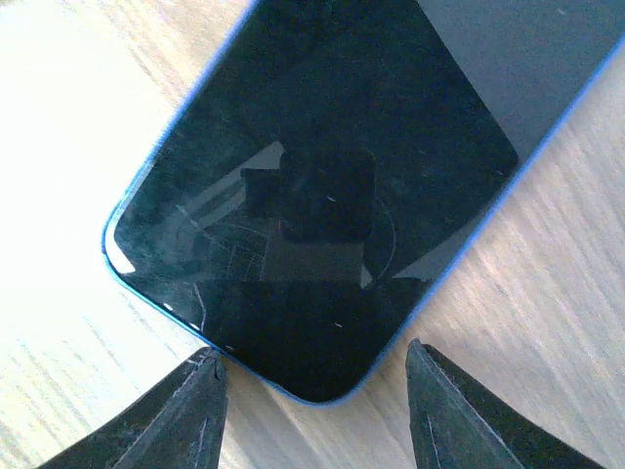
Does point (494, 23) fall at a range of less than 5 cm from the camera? Nope
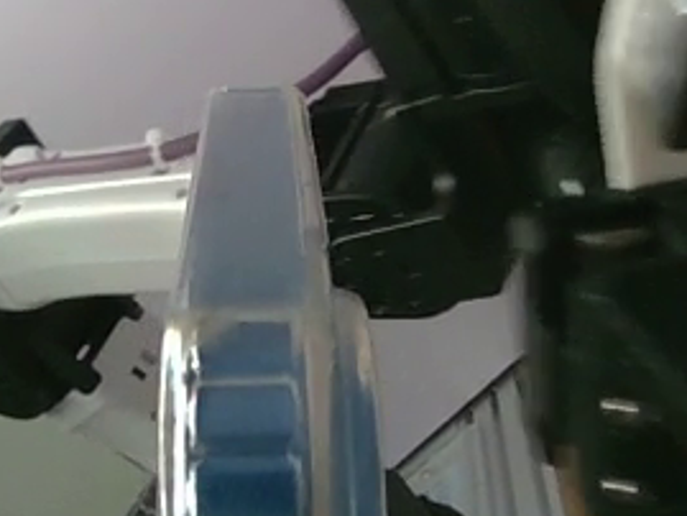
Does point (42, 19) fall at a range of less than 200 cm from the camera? Yep
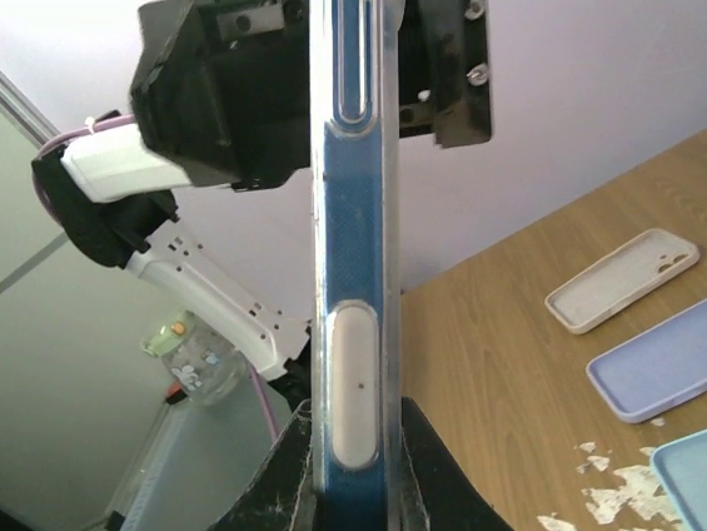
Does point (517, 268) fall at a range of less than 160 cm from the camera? Yep
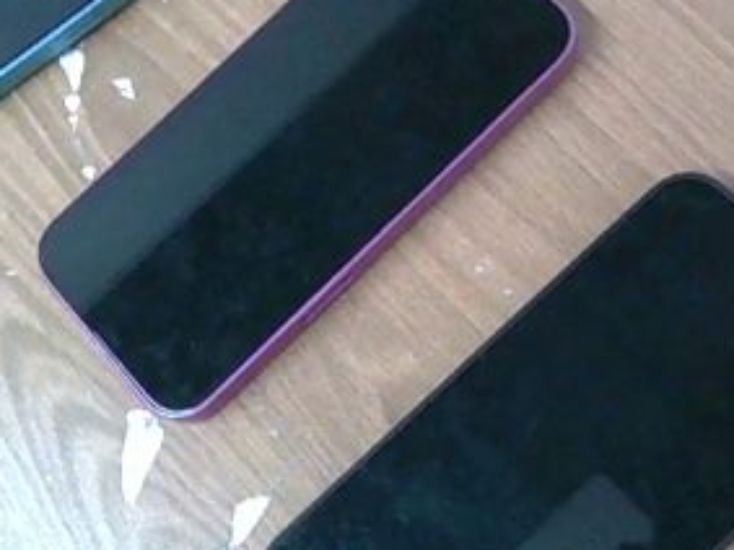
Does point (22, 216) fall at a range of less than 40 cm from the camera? Yep
